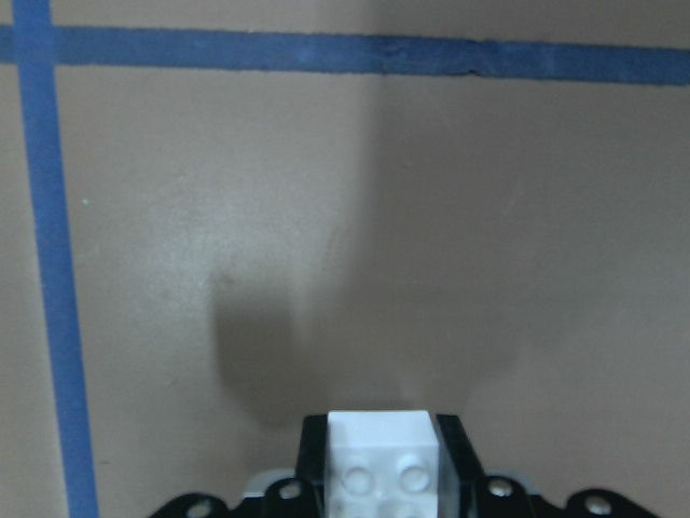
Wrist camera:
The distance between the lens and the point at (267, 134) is 5.8 inches.
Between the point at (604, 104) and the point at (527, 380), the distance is 3.5 inches.
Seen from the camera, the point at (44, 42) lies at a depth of 5.5 inches.
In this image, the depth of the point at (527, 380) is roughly 6.5 inches.
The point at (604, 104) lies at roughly 5.8 inches from the camera.
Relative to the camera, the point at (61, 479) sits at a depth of 6.6 inches.
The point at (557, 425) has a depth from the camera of 6.7 inches.
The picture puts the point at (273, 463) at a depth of 6.6 inches.
